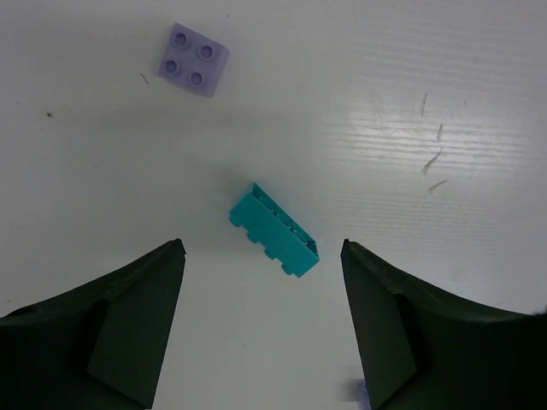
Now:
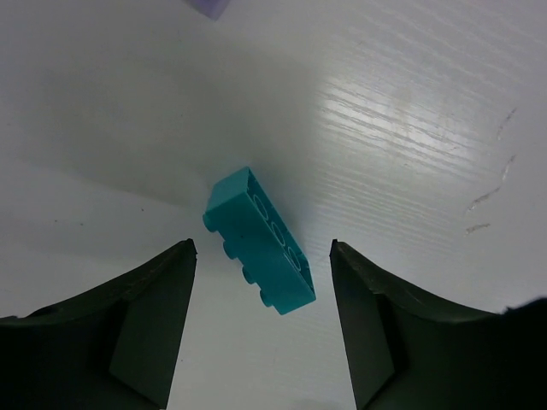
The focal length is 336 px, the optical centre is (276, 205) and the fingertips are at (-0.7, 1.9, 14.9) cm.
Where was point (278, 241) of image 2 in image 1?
[284, 226]
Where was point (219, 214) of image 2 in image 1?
[237, 212]
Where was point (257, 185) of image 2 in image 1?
[262, 192]
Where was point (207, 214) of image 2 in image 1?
[230, 213]
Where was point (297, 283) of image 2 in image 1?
[304, 251]
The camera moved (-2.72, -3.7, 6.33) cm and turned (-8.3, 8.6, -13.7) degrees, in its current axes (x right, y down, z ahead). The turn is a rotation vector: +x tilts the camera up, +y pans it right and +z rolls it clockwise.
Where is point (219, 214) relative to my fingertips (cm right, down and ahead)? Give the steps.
Same point in image 1: (237, 212)
Lens distortion: small
Corrected for the turn = (237, 212) rotated by (8.3, -8.6, 13.7) degrees = (190, 147)
Disparity in y = 147 - 214 = -67 px
Pixels from centre = 147 - 205 = -58 px
Depth = (focal length · move down - pixels from centre · move ahead) / disparity = (336 · (-3.7) - (-58) · 6.33) / (-67) = (-1243.2 - (-367.14)) / (-67) = -876.06 / (-67) = 13.1 cm
Right of the camera = (x - centre x) · depth / focal length = (219 - 276) · 13.1 / 336 = -2.2 cm
Down from the camera = (y - centre y) · depth / focal length = (214 - 205) · 13.1 / 336 = 0.4 cm
From the fingertips = (right, down, depth) - fingertips = (-2.2, 0.4, 13.1) - (-0.7, 1.9, 14.9) = (-1.5, -1.5, -1.8) cm
Is that point where the fingertips would close? no
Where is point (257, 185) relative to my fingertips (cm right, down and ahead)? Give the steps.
Same point in image 1: (262, 192)
Lens distortion: small
Corrected for the turn = (262, 192) rotated by (8.3, -8.6, 13.7) degrees = (220, 133)
Disparity in y = 133 - 185 = -52 px
Pixels from centre = 133 - 205 = -72 px
Depth = (focal length · move down - pixels from centre · move ahead) / disparity = (336 · (-3.7) - (-72) · 6.33) / (-52) = (-1243.2 - (-455.76)) / (-52) = -787.44 / (-52) = 15.1 cm
Right of the camera = (x - centre x) · depth / focal length = (257 - 276) · 15.1 / 336 = -0.9 cm
Down from the camera = (y - centre y) · depth / focal length = (185 - 205) · 15.1 / 336 = -0.9 cm
From the fingertips = (right, down, depth) - fingertips = (-0.9, -0.9, 15.1) - (-0.7, 1.9, 14.9) = (-0.2, -2.8, 0.2) cm
Is that point where the fingertips would close? no
